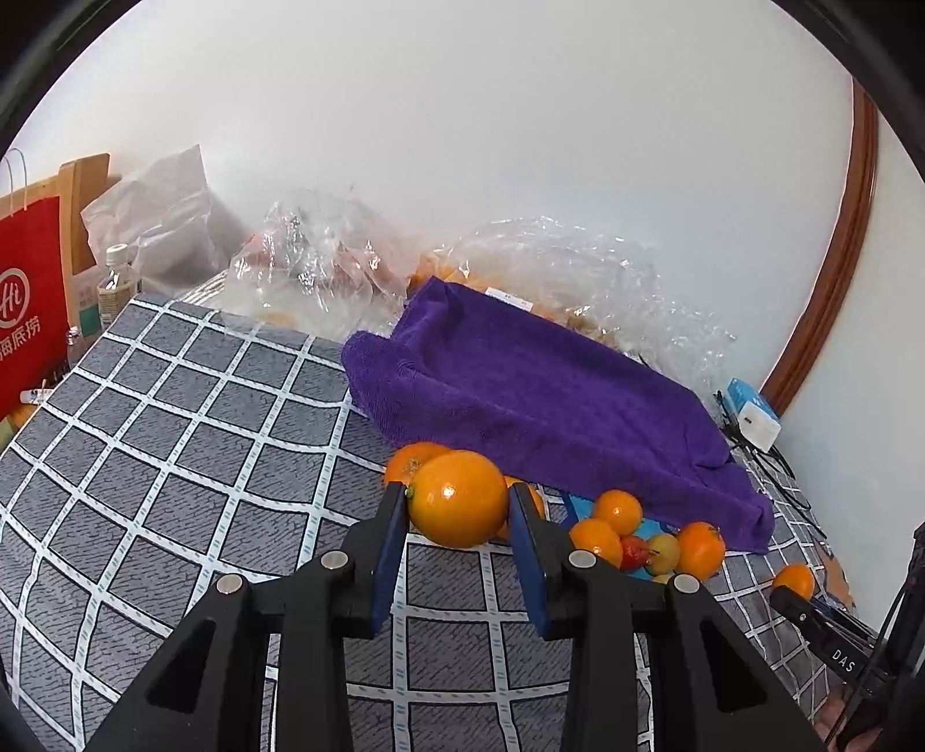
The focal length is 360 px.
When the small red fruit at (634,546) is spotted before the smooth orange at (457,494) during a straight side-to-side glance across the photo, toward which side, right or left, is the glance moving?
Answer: Left.
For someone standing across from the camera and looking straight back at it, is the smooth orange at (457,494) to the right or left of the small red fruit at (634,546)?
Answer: Right.
